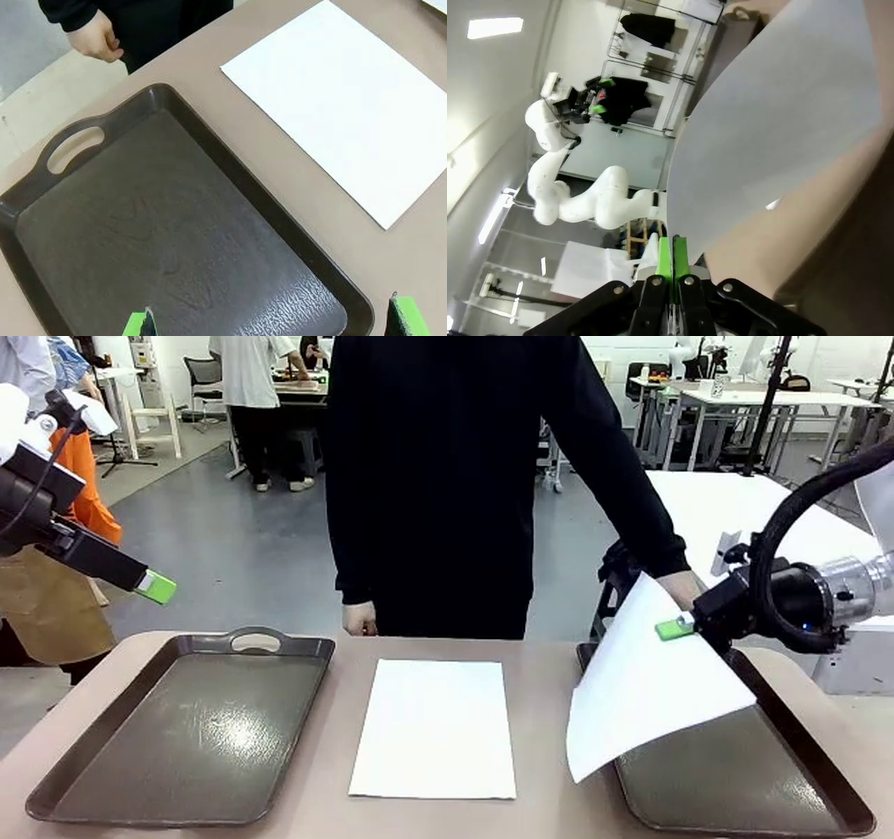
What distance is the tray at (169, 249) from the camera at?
45.7 centimeters

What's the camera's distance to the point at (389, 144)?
49.2 centimeters

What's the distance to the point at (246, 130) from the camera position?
51.4 centimeters

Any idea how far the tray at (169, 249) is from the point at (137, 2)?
48.0 centimeters

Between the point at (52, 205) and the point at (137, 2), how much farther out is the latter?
22.8 centimeters

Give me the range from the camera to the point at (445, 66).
53.7 centimeters

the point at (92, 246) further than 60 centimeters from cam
nope

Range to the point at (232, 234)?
45.8 centimeters

